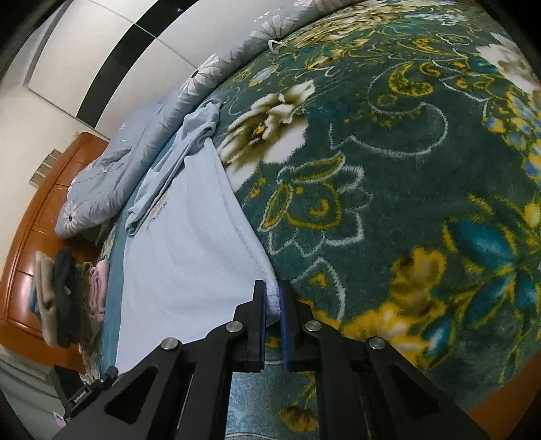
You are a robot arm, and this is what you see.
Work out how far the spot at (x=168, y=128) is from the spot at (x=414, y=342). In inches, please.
Best guess: 27.9 inches.
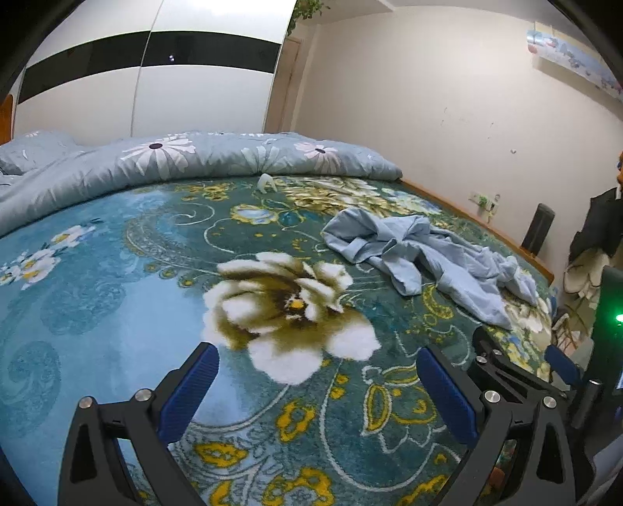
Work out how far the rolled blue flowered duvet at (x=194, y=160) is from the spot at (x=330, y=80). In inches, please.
Best guess: 95.7 inches.
